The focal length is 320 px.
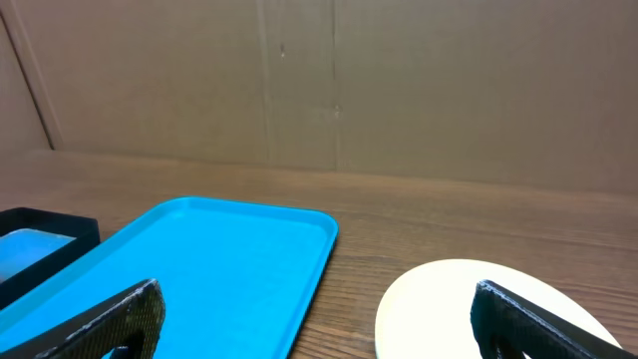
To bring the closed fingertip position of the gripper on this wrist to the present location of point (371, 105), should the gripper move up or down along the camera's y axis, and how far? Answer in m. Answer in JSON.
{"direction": "up", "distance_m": 0.166}

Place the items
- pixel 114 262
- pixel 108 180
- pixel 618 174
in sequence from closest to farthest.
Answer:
pixel 114 262
pixel 618 174
pixel 108 180

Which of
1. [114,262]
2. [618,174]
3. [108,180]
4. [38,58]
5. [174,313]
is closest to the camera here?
[174,313]

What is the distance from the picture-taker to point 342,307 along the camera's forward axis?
0.327 m

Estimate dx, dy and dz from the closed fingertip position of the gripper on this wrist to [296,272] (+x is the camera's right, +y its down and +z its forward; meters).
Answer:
(-0.023, 0.075, 0.282)

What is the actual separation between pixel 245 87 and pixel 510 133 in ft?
1.595

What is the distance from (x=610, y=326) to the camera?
0.291 meters

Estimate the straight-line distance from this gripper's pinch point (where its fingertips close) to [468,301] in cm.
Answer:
26.4

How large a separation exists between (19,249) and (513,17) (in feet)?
2.519

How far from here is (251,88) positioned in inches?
25.29

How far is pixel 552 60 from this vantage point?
470 millimetres

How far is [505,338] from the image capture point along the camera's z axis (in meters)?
0.079

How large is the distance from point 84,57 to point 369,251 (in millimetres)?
794

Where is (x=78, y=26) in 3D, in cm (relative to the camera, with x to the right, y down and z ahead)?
(-53.6, -34.2, 72.1)

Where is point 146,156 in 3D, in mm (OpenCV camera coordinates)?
(-424, -55, 802)

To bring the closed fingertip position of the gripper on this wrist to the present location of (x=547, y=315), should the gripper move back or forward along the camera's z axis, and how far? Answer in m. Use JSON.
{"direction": "back", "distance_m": 0.025}

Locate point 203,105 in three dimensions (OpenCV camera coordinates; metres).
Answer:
(-0.241, -0.157, 0.694)

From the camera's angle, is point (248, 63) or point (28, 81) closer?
point (248, 63)

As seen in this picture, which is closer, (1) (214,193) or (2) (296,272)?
(2) (296,272)

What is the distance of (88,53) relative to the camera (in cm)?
74.0

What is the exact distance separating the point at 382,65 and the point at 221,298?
435 mm

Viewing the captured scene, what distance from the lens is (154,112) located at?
745 millimetres

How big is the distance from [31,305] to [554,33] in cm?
73.8

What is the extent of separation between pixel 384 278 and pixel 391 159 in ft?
0.956

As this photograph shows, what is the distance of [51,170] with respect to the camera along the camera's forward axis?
2.434ft

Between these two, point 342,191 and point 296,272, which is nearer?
point 296,272

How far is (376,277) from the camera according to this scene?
36.5 centimetres
